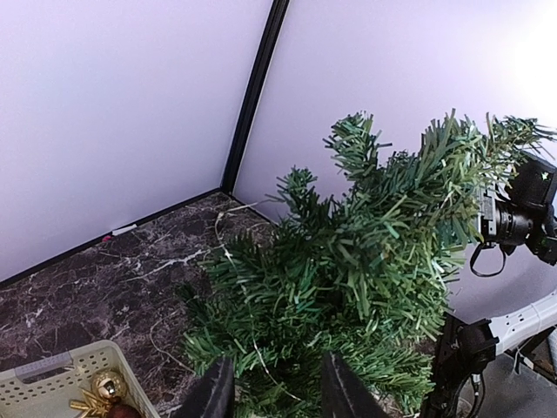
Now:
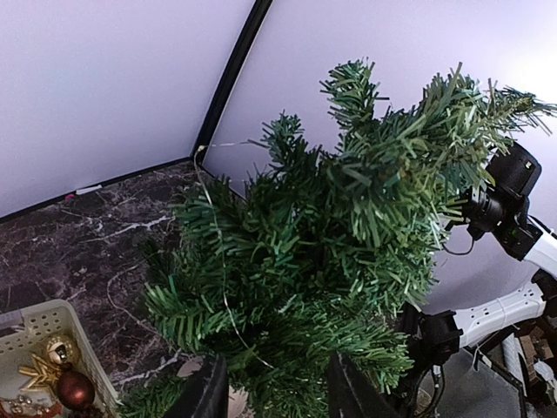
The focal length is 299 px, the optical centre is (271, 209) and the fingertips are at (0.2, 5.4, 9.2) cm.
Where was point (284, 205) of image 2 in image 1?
[299, 261]
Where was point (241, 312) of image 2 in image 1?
[272, 350]
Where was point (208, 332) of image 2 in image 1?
[243, 370]
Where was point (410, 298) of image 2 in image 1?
[425, 330]
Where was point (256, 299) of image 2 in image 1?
[284, 338]
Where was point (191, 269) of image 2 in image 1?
[223, 317]
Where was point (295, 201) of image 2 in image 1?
[310, 256]
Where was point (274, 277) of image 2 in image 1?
[298, 320]
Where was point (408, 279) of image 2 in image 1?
[419, 316]
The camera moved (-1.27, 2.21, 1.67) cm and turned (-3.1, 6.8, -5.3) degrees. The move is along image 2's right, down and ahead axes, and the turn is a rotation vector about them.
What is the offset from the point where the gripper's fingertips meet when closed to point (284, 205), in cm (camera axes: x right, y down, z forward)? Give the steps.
In image 1: (299, 261)
Lens distortion: small
With the camera's turn undone = (299, 261) rotated by (3.1, -6.8, 5.3) degrees = (259, 245)
Shift in y = 245 - 205 = 40 px
Pixels from centre = 245 - 209 = 36 px
Depth = (focal length · move down - pixels from centre · move ahead) / shift = (299 · 2.21 - 36 · 1.67) / 40 = (660.79 - 60.12) / 40 = 600.67 / 40 = 15.0 cm
Right of the camera = (x - centre x) · depth / focal length = (284 - 271) · 15.0 / 299 = 0.7 cm
Down from the camera = (y - centre y) · depth / focal length = (205 - 209) · 15.0 / 299 = -0.2 cm
Offset = (right, down, depth) - fingertips = (0.7, -0.2, 15.0) - (0.2, 5.4, 9.2) = (0.5, -5.6, 5.8) cm
Between the fingers? no
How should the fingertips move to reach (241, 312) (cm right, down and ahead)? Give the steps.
In image 1: (272, 350)
Lens distortion: too large to triangulate
Depth by eye ≈ 18.5 cm
Right of the camera ≈ -1.9 cm
Down from the camera ≈ 6.6 cm
Offset = (right, down, depth) - fingertips = (-1.9, 6.6, 18.5) - (0.2, 5.4, 9.2) = (-2.1, 1.2, 9.3) cm
Between the fingers? no
